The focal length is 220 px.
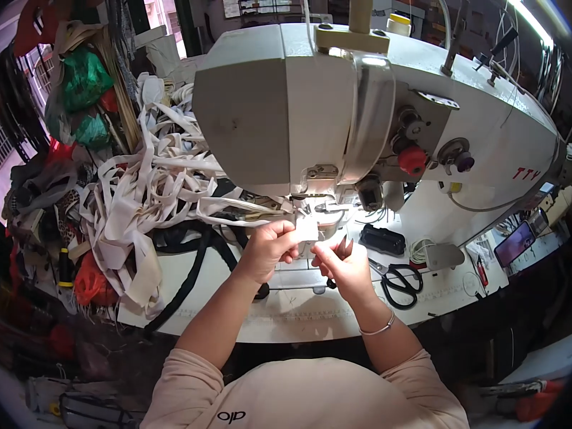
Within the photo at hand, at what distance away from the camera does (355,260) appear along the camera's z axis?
0.29 m

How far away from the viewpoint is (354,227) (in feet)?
1.64

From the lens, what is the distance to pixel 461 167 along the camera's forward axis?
154 mm

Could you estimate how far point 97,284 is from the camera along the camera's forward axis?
395 millimetres

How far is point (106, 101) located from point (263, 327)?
75.1 centimetres

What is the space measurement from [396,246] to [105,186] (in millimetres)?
777

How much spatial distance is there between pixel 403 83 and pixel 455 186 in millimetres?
261

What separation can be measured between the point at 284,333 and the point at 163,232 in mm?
381

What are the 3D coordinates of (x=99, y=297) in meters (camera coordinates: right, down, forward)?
(-0.505, 0.233, 0.406)

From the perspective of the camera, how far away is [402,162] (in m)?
0.14

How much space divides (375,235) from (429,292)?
203 millimetres

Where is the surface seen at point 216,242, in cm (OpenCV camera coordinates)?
(-16.7, 6.7, 51.0)

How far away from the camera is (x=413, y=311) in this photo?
40.0cm

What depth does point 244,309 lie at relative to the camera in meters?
0.31

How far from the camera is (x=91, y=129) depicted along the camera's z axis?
420mm

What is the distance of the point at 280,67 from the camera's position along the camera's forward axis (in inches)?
4.25

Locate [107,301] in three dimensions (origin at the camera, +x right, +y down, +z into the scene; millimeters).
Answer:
(-485, 246, 420)
